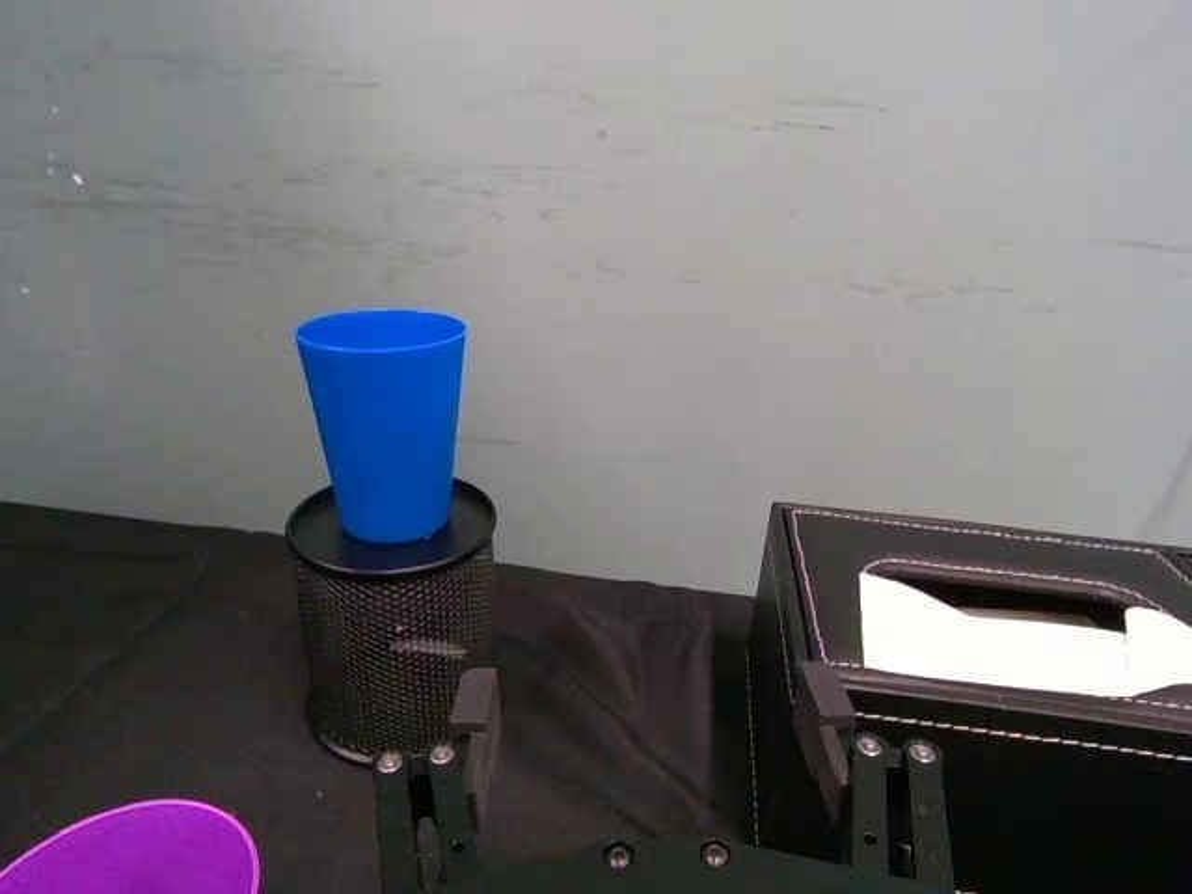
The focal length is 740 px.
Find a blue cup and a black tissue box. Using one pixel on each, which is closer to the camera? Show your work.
Blue cup: at (382, 371), depth ≈ 25.3 cm
Black tissue box: at (1066, 786), depth ≈ 22.8 cm
Compare the depths: 22.8 < 25.3
Answer: black tissue box
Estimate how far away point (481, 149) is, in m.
0.64
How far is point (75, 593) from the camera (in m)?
0.40
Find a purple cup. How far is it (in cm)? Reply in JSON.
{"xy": [151, 846], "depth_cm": 19.3}
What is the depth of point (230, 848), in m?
0.19
